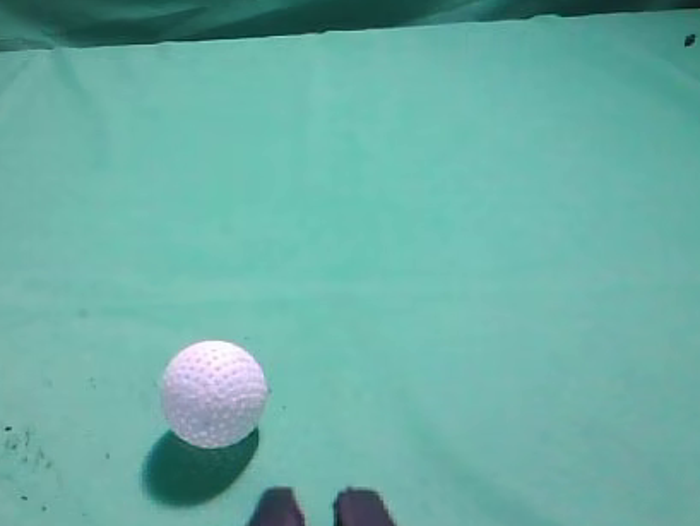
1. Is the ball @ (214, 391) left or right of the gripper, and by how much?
It comes to 0.031 metres to the left.
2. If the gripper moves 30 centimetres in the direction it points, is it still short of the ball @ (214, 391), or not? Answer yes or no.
No.
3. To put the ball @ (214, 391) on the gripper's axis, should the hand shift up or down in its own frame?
Shift down.
